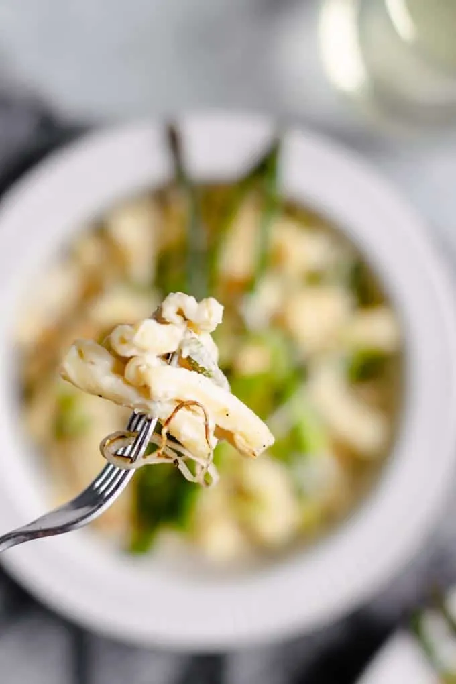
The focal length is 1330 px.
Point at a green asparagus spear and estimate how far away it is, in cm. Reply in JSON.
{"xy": [194, 222], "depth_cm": 56.9}
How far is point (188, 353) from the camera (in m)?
0.360
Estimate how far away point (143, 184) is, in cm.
56.9
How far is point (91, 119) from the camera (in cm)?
60.6
